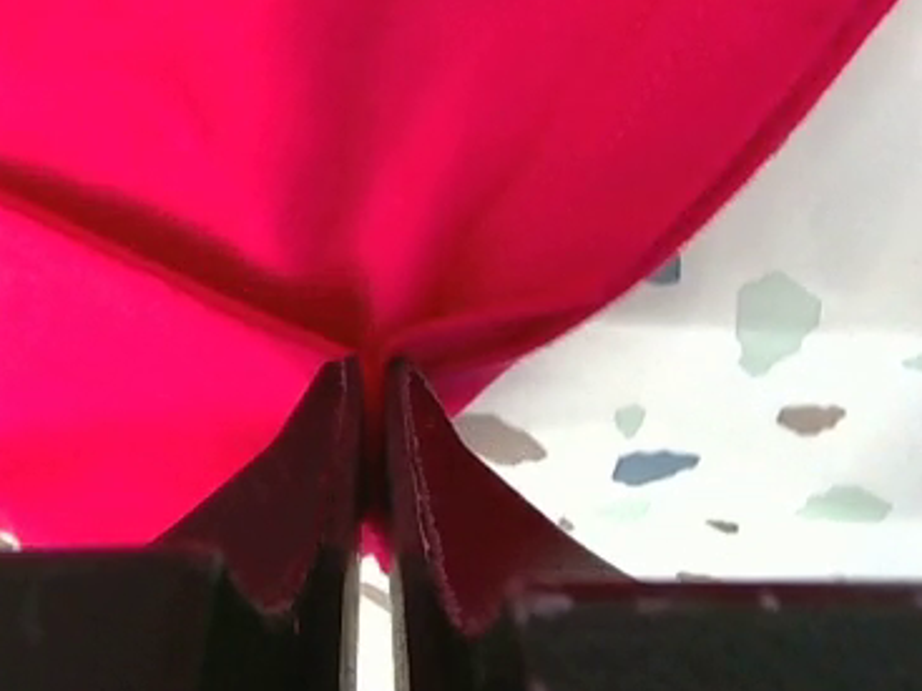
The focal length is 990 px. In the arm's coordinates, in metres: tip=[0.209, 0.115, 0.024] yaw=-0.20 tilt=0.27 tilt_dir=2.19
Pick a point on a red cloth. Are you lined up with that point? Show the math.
Red cloth: at (89, 38)
Going straight down, the gripper lands at: (388, 339)
Offset right in the picture ~ -0.042 m
Offset up in the picture ~ 0.047 m
Picture right, in the arm's axes = (cos(yaw), sin(yaw)) = (cos(-0.20), sin(-0.20)) = (0.980, -0.199)
Picture up, in the arm's axes = (-sin(yaw), cos(yaw)) = (0.199, 0.980)
Move = offset right * picture right + offset up * picture up = -0.042 * (0.980, -0.199) + 0.047 * (0.199, 0.980) = (-0.032, 0.054) m
New position = tip + move = (0.209, 0.115) + (-0.032, 0.054) = (0.177, 0.169) m
Length of the move = sqrt((-0.032)**2 + 0.054**2) = 0.063 m
Lined up (within 0.02 m)? 0.063 >= 0.02, so no
